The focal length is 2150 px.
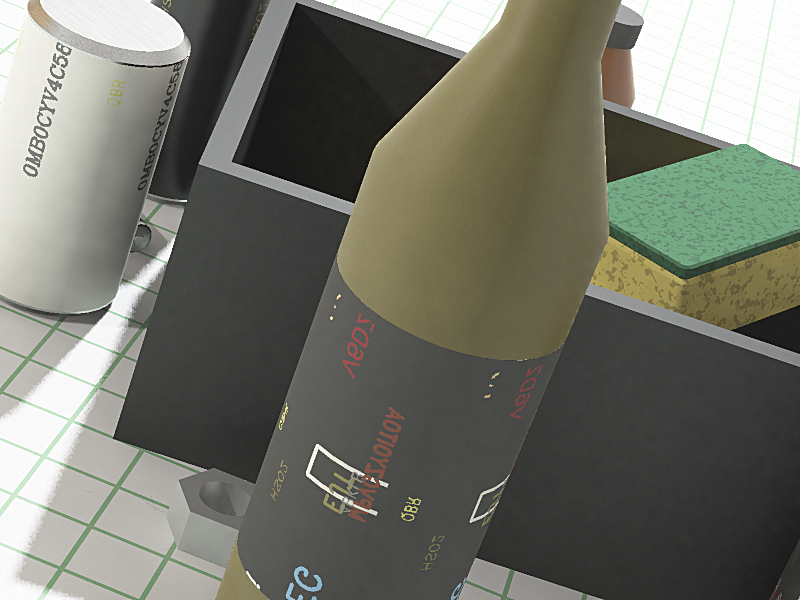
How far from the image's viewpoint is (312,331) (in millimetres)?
670

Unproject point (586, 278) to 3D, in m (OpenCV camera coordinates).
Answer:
(0.056, -0.006, 0.643)

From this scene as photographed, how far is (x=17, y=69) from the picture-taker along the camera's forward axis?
32.96 inches

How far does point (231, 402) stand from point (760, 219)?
8.90 inches

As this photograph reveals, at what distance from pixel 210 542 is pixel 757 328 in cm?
32.5

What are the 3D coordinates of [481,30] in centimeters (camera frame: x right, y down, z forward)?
(5.1, -16.8, 133.7)

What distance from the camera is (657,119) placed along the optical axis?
0.946 metres

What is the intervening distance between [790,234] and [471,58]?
0.865ft

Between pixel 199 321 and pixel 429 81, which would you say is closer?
pixel 199 321

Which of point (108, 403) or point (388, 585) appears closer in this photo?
point (388, 585)

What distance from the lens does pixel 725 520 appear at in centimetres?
80.4

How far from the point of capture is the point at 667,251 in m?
0.825

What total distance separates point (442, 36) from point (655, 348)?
1.849 ft

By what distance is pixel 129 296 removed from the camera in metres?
0.909

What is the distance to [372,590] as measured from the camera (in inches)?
26.53

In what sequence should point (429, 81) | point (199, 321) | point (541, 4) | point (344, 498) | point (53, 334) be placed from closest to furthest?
1. point (541, 4)
2. point (344, 498)
3. point (199, 321)
4. point (53, 334)
5. point (429, 81)

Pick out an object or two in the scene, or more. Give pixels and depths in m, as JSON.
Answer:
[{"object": "nut", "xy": [209, 514], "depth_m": 0.758}]

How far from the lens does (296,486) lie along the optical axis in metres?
0.672
